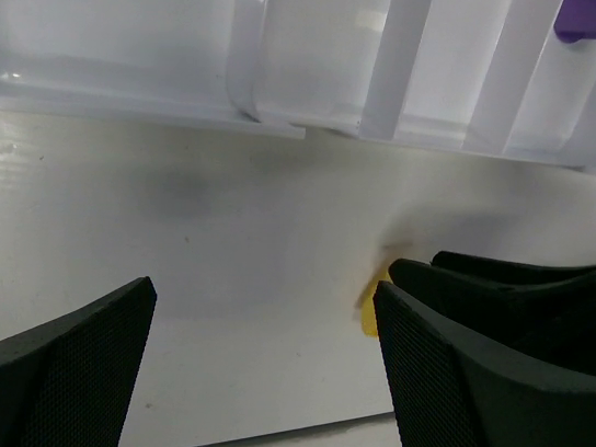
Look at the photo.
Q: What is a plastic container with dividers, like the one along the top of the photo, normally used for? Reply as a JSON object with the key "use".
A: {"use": "sorting and holding small items in separate compartments"}
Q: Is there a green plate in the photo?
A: No, there isn't one.
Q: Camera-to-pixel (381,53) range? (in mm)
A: 226 mm
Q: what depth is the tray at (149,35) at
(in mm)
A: 180 mm
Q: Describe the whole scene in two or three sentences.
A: A whitish plastic tray with divided compartments runs along the top of the view, with part of a purple object at its right end. Below it is a plain pale surface with a small yellow object on the right, partly hidden by the gripper. The gripper's dark fingers reach in from the lower left and lower right.
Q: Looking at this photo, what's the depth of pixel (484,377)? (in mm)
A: 71 mm
